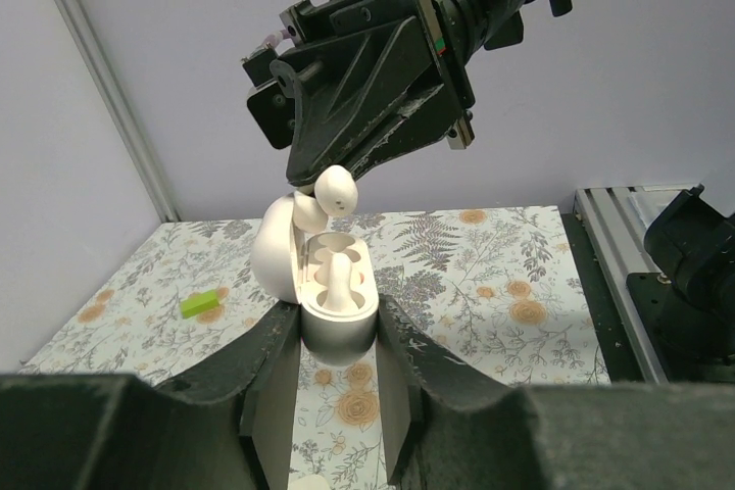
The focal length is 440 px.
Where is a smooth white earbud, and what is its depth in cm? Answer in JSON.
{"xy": [337, 194], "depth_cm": 14.4}
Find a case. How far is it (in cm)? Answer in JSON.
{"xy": [292, 259], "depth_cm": 12.9}
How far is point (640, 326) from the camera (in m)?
0.45
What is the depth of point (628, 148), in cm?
63.2
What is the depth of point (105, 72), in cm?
71.1
